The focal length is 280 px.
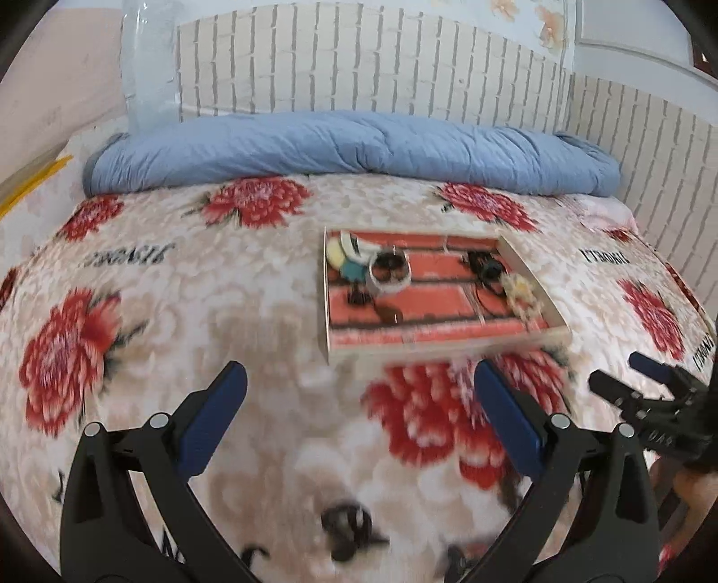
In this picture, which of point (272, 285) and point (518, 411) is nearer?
point (518, 411)

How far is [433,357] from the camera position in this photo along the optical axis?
286mm

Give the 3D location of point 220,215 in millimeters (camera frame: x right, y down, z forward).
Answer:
(-289, -147, 515)

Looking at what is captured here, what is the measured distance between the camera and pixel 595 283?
0.435 metres

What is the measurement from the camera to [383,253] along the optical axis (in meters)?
0.382

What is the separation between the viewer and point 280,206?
21.74 inches

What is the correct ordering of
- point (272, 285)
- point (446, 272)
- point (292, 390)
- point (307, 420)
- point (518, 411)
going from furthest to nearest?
point (446, 272), point (272, 285), point (292, 390), point (307, 420), point (518, 411)

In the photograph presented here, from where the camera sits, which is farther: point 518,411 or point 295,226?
point 295,226

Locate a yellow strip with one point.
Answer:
(31,189)

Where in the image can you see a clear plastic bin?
(148, 67)

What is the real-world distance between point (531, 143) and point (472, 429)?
95.1 centimetres

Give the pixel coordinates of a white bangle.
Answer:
(389, 275)

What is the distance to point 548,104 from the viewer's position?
92.1 centimetres

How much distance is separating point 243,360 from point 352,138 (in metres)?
0.618

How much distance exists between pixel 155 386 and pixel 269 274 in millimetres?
221

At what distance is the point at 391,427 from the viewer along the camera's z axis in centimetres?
23.6

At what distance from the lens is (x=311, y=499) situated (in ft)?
0.583

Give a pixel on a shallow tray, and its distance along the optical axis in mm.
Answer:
[449, 348], 279 mm

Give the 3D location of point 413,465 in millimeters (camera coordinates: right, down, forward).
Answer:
(50, 162, 209)

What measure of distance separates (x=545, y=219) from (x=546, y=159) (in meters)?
0.260

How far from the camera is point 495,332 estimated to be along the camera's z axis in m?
0.334

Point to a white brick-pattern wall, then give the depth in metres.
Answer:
(359, 67), 0.831 metres

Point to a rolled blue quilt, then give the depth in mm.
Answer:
(359,147), 666 mm
